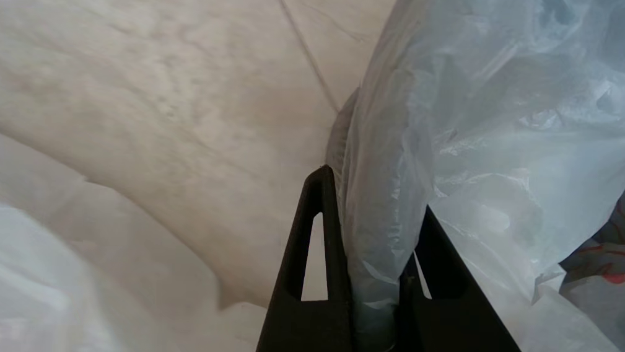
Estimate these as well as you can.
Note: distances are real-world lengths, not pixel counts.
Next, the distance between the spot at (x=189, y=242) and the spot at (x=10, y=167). Somewhere around 0.169 metres.
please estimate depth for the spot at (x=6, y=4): 0.355 metres, roughly.
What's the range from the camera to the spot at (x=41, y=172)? It's 0.365 metres away.
